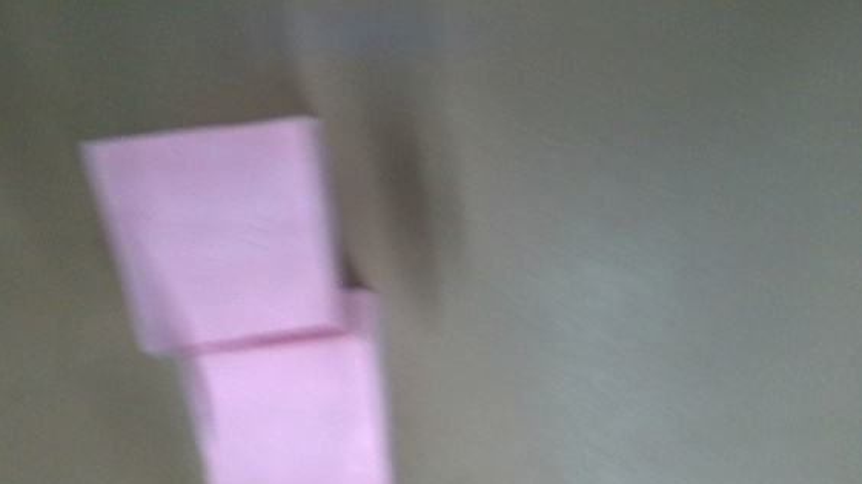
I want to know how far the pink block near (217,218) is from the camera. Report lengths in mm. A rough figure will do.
170 mm

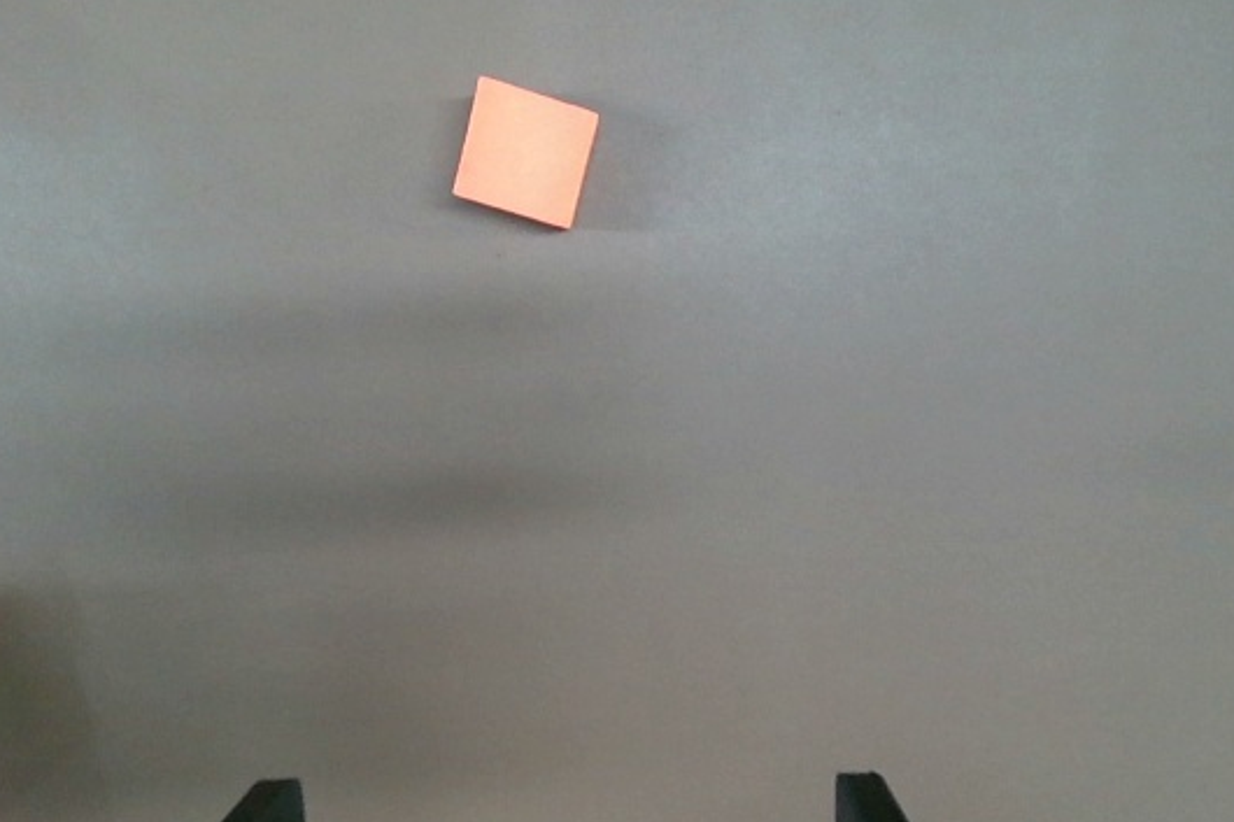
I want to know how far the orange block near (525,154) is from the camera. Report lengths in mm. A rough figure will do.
454 mm

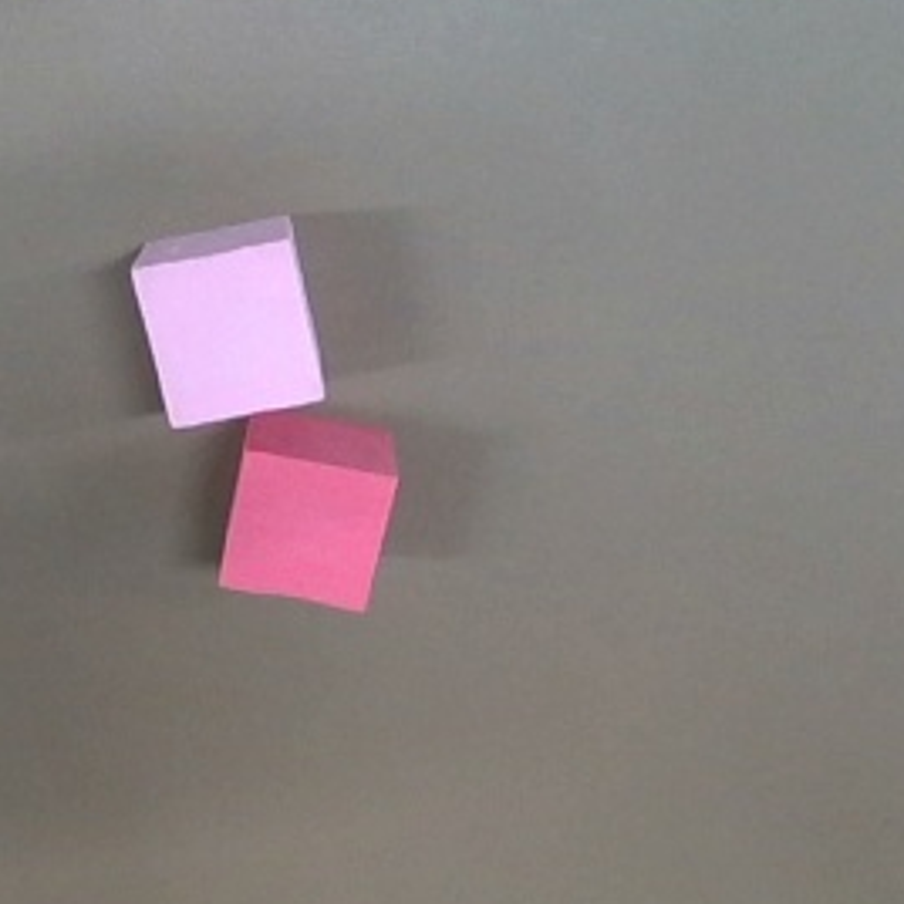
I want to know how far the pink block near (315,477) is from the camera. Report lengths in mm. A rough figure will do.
502 mm

